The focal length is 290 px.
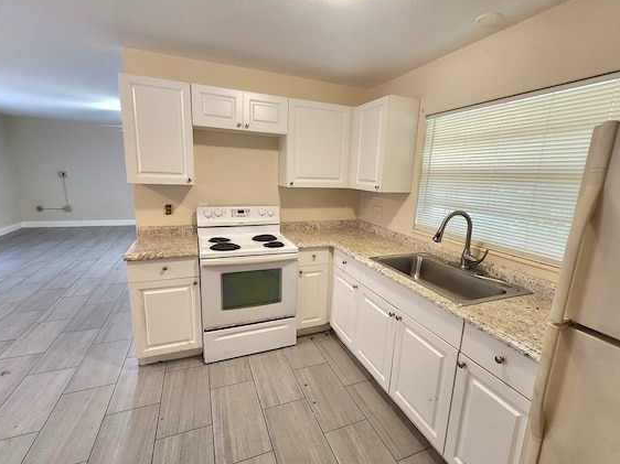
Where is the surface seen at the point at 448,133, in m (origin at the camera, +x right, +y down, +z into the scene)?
(1.01, -0.71, 2.10)

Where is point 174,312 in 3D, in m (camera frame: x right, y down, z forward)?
(-0.97, 0.59, 2.16)

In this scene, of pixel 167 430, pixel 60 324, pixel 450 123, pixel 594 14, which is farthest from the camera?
pixel 60 324

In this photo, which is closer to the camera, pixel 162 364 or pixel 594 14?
pixel 594 14

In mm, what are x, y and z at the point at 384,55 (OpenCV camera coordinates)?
(543, -1276, 2114)

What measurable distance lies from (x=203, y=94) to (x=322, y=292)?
5.96 feet

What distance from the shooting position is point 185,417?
1.76m

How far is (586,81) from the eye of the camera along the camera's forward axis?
52.1 inches

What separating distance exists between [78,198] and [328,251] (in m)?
6.89

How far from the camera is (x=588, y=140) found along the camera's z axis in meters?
1.33

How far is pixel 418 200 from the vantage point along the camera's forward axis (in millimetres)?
2367

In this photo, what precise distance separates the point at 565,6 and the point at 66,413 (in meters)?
3.46

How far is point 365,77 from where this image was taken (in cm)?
262

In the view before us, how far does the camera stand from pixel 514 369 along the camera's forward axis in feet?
3.45

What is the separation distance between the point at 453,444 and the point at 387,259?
108cm

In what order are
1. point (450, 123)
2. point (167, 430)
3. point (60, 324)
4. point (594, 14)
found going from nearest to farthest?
1. point (594, 14)
2. point (167, 430)
3. point (450, 123)
4. point (60, 324)

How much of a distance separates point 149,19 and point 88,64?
137 cm

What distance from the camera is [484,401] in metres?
1.18

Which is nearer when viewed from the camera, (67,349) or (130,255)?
(130,255)

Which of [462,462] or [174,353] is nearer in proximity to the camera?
[462,462]

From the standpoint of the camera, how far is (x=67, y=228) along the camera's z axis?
21.9 ft

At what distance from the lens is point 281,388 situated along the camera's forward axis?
200 cm

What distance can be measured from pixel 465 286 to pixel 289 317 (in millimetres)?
1334
